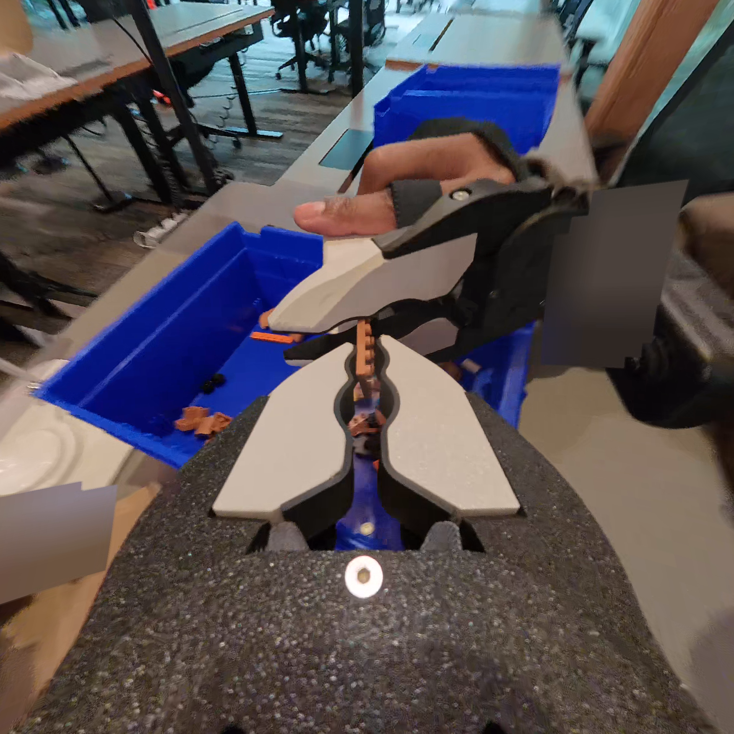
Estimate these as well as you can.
camera distance: the blue bin seen at <166, 341> less than pixel <237, 390>?
Options: Yes | No
Yes
How far is the blue bin seen at <166, 341> located from the pale tabletop seen at <595, 496>?
Options: 86.6 cm | 8.6 cm | 40.2 cm | 18.6 cm
40.2 cm
Check whether the pale tabletop seen at <595, 496> lies at a greater depth than pixel <403, 104>.
Options: Yes | No
No
